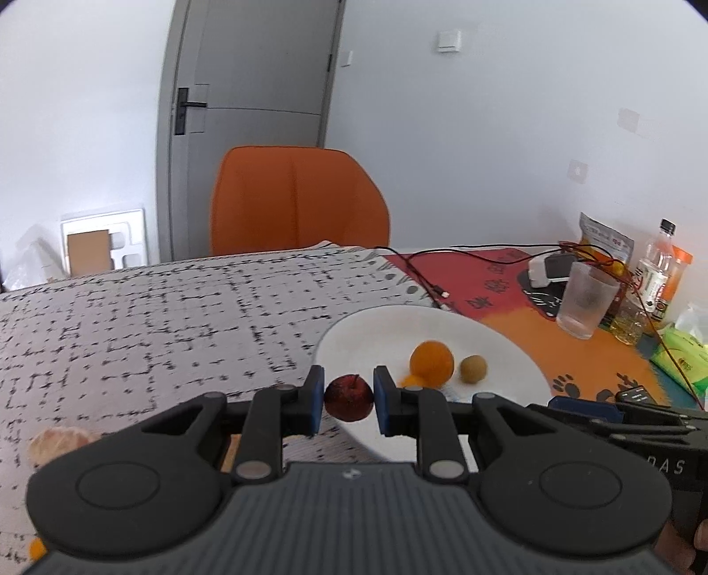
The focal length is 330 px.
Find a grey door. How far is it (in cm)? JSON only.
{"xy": [248, 115], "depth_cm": 138.3}
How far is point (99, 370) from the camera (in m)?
0.224
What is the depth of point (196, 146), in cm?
132.5
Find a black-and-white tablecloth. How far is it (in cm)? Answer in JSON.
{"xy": [155, 319], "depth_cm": 30.9}
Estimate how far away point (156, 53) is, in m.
0.991
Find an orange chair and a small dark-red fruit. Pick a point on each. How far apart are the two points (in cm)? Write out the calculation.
Orange chair: at (296, 199), depth: about 78.2 cm
Small dark-red fruit: at (349, 396), depth: about 12.9 cm
Offset in the image plane: about 30.8 cm
Depth offset = 78.2 - 12.9 = 65.3 cm
Total distance = sqrt(offset in the image plane^2 + depth offset^2) = sqrt(30.8^2 + 65.3^2) = 72.2 cm
